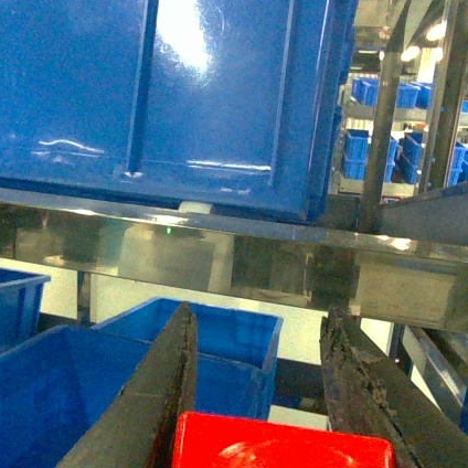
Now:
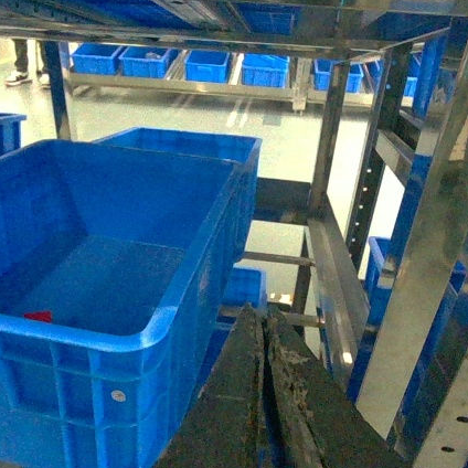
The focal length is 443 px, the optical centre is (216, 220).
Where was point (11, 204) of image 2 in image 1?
[12, 401]
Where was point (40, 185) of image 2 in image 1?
[47, 376]
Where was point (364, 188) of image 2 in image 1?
hidden
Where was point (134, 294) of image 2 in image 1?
out of view
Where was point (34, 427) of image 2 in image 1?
out of view
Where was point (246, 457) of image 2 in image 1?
on the gripper
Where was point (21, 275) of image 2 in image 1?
out of view
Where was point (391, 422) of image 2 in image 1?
out of view
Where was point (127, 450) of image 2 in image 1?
out of view
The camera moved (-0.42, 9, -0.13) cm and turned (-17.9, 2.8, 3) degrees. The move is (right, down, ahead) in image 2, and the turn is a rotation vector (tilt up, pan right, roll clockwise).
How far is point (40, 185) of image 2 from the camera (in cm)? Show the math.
Match in image 1: (47, 376)
Lens distortion: small
Without the rotation = (47, 376) rotated by (17.9, -2.8, -3) degrees = (37, 242)
Shift in y = 242 - 185 = 57 px
Pixels from centre = 242 - 220 = 22 px
Depth = (focal length · move down - pixels from centre · move ahead) / shift = (443 · 9 - 22 · (-0.13)) / 57 = (3987 - (-2.86)) / 57 = 3989.86 / 57 = 70.0 cm
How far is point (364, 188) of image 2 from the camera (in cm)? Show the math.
Match in image 1: hidden, so can't triangulate
Depth ≈ 102.8 cm
